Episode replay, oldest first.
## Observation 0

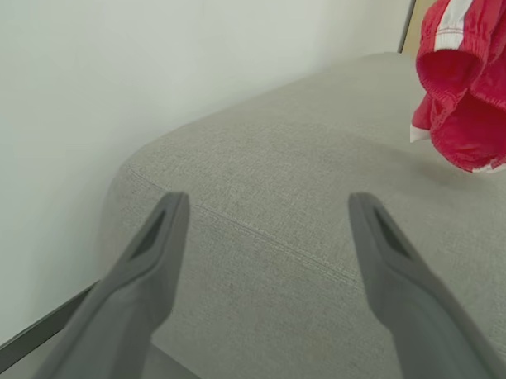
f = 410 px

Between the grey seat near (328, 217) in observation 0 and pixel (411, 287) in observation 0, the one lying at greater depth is the grey seat near (328, 217) in observation 0.
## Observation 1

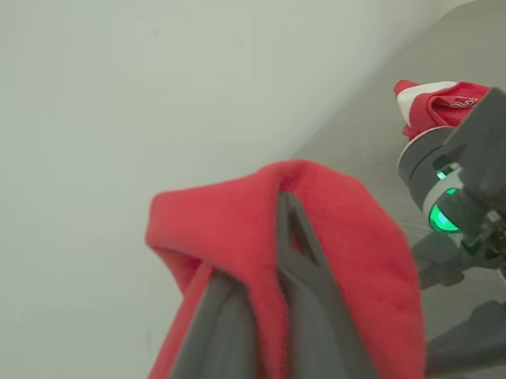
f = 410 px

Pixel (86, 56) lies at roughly 502 mm from the camera.
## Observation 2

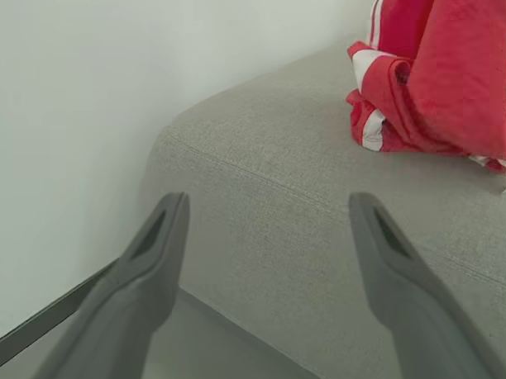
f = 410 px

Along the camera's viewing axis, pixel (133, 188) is 663 mm out.
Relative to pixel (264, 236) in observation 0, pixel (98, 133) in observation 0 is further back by 168 mm.
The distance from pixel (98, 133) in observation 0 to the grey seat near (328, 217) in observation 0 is 346 mm.
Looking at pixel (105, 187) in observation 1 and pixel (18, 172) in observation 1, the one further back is pixel (105, 187) in observation 1.
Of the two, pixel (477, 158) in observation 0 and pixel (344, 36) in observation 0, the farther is pixel (344, 36) in observation 0.
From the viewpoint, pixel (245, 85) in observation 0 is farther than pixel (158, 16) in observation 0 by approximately 249 mm.
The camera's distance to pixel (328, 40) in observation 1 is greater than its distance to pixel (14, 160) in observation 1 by 373 mm.
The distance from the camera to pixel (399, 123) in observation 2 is 383 mm.
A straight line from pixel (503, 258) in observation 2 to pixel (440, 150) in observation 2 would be 127 mm long.
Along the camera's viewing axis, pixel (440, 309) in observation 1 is 440 mm out.
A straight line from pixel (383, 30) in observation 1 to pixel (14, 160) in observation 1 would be 898 mm long.
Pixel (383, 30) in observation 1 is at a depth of 1006 mm.
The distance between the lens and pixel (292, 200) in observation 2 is 413 mm.
